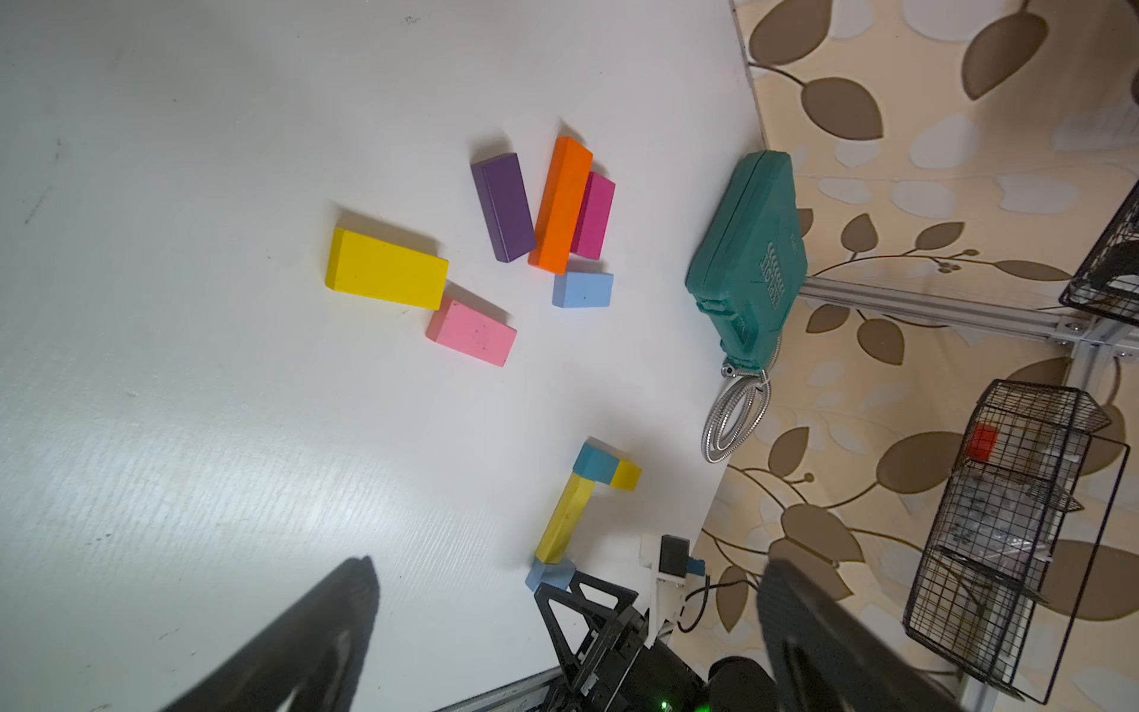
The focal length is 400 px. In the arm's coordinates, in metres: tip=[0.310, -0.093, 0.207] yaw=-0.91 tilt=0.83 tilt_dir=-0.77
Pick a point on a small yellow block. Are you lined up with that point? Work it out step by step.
Small yellow block: pixel (374, 268)
Spot straight below the gripper: (311, 363)
Error right in the image ≈ 0.034 m
Error up in the image ≈ 0.046 m
Image right, in the arm's axes = (cos(yaw), sin(yaw)) = (cos(-0.91), sin(-0.91)) = (0.614, -0.790)
Image up, in the arm's axes = (-sin(yaw), cos(yaw)) = (0.790, 0.614)
Move = error right · image right + error up · image up = 0.034 · (0.614, -0.790) + 0.046 · (0.790, 0.614) = (0.057, 0.001) m
New position = tip + move = (0.310, -0.093) + (0.057, 0.001) = (0.367, -0.092) m
Distance to move = √(0.057² + 0.001²) = 0.057 m
Lined up (within 0.02 m)? 0.057 ≥ 0.02, so no
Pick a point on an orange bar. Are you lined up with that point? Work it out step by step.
Orange bar: pixel (571, 164)
Spot straight below the gripper: (311, 363)
Error right in the image ≈ 0.182 m
Error up in the image ≈ 0.098 m
Image right, in the arm's axes = (cos(yaw), sin(yaw)) = (cos(-0.91), sin(-0.91)) = (0.614, -0.790)
Image up, in the arm's axes = (-sin(yaw), cos(yaw)) = (0.790, 0.614)
Move = error right · image right + error up · image up = 0.182 · (0.614, -0.790) + 0.098 · (0.790, 0.614) = (0.189, -0.084) m
New position = tip + move = (0.310, -0.093) + (0.189, -0.084) = (0.499, -0.177) m
Distance to move = √(0.189² + (-0.084)²) = 0.207 m
Lined up (within 0.02 m)? 0.207 ≥ 0.02, so no
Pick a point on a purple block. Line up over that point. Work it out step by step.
Purple block: pixel (500, 186)
Spot straight below the gripper: (311, 363)
Error right in the image ≈ 0.119 m
Error up in the image ≈ 0.083 m
Image right, in the arm's axes = (cos(yaw), sin(yaw)) = (cos(-0.91), sin(-0.91)) = (0.614, -0.790)
Image up, in the arm's axes = (-sin(yaw), cos(yaw)) = (0.790, 0.614)
Move = error right · image right + error up · image up = 0.119 · (0.614, -0.790) + 0.083 · (0.790, 0.614) = (0.139, -0.043) m
New position = tip + move = (0.310, -0.093) + (0.139, -0.043) = (0.449, -0.136) m
Distance to move = √(0.139² + (-0.043)²) = 0.145 m
Already lined up (within 0.02 m)? 0.145 ≥ 0.02, so no
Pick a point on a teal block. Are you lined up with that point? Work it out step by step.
Teal block: pixel (595, 466)
Spot straight below the gripper: (311, 363)
Error right in the image ≈ 0.222 m
Error up in the image ≈ -0.170 m
Image right, in the arm's axes = (cos(yaw), sin(yaw)) = (cos(-0.91), sin(-0.91)) = (0.614, -0.790)
Image up, in the arm's axes = (-sin(yaw), cos(yaw)) = (0.790, 0.614)
Move = error right · image right + error up · image up = 0.222 · (0.614, -0.790) + (-0.170) · (0.790, 0.614) = (0.002, -0.280) m
New position = tip + move = (0.310, -0.093) + (0.002, -0.280) = (0.312, -0.373) m
Distance to move = √(0.002² + (-0.280)²) = 0.280 m
Lined up (within 0.02 m)? 0.280 ≥ 0.02, so no
